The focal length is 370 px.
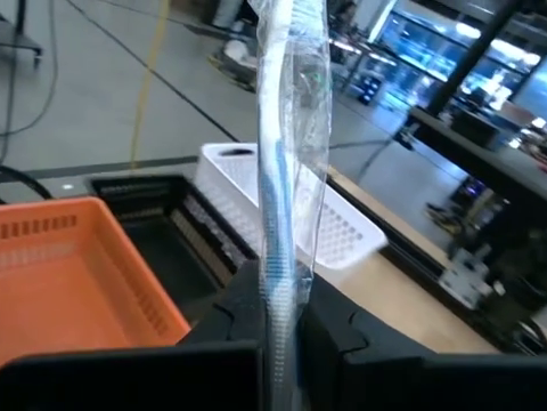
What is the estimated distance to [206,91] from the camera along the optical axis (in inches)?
140.68

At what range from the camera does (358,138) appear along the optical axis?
14.754ft

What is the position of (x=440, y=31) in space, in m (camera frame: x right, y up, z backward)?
(1.795, 1.881, -4.153)

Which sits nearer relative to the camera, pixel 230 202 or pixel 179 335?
pixel 179 335

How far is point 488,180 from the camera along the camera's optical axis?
92.6cm

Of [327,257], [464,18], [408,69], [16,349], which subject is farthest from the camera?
[408,69]

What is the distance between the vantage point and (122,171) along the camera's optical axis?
1912 mm

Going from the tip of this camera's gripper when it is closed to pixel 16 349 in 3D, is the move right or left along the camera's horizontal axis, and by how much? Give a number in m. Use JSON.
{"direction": "left", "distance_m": 0.168}

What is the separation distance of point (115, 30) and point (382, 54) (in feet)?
10.111

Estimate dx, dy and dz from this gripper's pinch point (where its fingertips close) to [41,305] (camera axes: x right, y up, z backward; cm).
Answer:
(-17.2, -5.4, -14.6)

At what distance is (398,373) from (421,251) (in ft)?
1.985

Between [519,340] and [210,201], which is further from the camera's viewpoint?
[519,340]

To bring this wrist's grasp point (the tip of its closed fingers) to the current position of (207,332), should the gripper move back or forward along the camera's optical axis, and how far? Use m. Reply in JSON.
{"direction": "back", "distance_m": 0.046}

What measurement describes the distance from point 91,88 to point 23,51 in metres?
0.564

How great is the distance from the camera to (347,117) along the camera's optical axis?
504.7 cm

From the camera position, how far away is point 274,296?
0.079 meters

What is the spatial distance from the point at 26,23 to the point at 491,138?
3317mm

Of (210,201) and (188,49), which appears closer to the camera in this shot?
(210,201)

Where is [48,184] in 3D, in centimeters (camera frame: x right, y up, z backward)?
(-101.4, 9.5, -157.2)

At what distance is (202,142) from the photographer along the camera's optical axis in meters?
2.643

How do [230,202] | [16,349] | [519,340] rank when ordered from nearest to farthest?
1. [16,349]
2. [230,202]
3. [519,340]

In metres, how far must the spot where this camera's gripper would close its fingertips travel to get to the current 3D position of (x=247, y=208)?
0.243

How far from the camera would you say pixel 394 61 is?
450.1cm

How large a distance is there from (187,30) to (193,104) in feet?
8.516

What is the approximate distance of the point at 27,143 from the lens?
5.691ft

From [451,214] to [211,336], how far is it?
3.833 metres

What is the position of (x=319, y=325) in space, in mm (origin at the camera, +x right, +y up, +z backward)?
(9, -23, -70)
